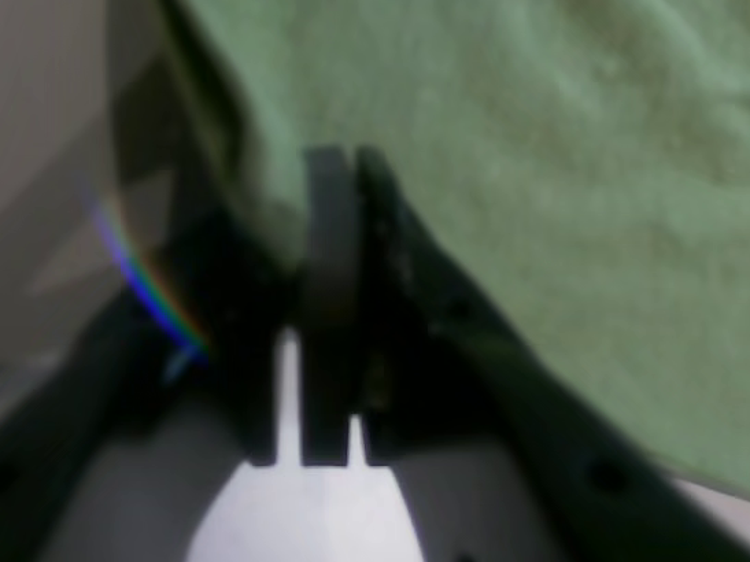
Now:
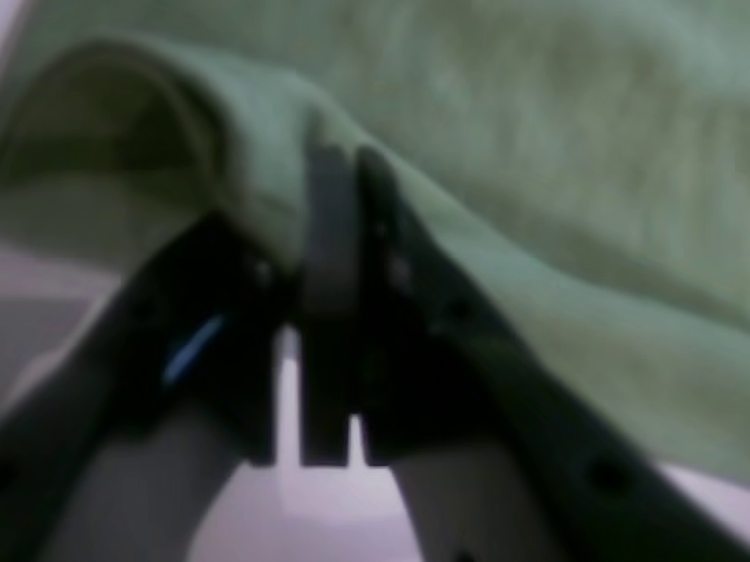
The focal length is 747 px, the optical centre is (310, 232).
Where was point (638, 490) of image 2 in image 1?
on the gripper
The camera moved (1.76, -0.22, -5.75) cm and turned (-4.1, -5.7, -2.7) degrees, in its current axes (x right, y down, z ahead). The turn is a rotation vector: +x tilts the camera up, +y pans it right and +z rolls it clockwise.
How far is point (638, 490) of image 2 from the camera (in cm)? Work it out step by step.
Match in image 1: it moves with the camera, so can't triangulate
Estimated depth ≈ 6.1 cm
